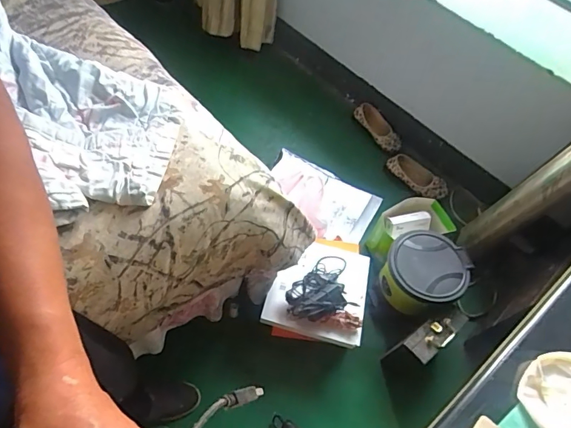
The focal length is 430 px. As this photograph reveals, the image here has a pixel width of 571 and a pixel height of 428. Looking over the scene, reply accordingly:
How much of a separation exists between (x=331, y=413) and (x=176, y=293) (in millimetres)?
635

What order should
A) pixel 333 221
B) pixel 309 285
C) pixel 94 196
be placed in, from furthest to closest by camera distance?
pixel 333 221
pixel 309 285
pixel 94 196

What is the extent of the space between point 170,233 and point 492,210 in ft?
3.701

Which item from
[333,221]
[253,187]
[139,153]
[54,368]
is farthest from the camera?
[333,221]

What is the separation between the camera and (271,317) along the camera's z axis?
1248 mm

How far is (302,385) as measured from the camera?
129.3cm

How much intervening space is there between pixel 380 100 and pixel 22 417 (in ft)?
5.906

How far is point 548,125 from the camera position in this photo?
4.716 feet

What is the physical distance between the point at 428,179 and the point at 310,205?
0.587 meters

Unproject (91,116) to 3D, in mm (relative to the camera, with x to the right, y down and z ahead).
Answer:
(-381, -192, 818)

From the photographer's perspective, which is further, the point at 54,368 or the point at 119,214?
the point at 119,214

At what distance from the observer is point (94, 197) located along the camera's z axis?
0.728 m

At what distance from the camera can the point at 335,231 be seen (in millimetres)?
1616

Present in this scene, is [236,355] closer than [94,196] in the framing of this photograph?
No

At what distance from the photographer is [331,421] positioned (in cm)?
124.0

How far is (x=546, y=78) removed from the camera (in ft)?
4.356

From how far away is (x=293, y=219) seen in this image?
101.5 cm

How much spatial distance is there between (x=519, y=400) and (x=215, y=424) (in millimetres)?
913

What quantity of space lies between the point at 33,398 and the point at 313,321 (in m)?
1.018

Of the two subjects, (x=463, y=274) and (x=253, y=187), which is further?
(x=463, y=274)

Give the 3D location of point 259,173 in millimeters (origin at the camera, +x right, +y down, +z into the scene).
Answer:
(-60, -87, 929)

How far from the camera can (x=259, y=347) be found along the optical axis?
4.354ft

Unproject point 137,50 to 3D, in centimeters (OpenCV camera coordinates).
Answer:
(-35.1, -38.7, 100.2)
